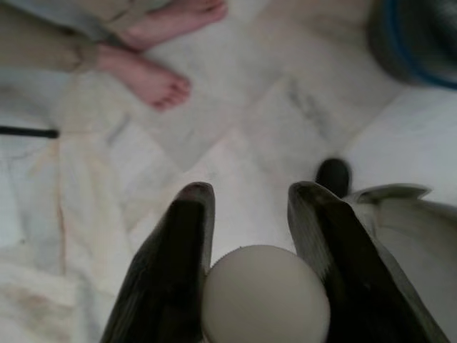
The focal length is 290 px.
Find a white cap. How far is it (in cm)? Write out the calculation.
Pixel: (264, 296)
Opposite edges: (203, 294), (325, 294)
Size in the image = 325 - 203 = 122 px
True size ≈ 2.7 cm
Distance from the camera = focal length * true size / size in the image = 290 * 2.7 / 122 = 6.4 cm
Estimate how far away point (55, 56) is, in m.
0.529
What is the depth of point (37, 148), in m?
0.827
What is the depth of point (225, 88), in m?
0.642
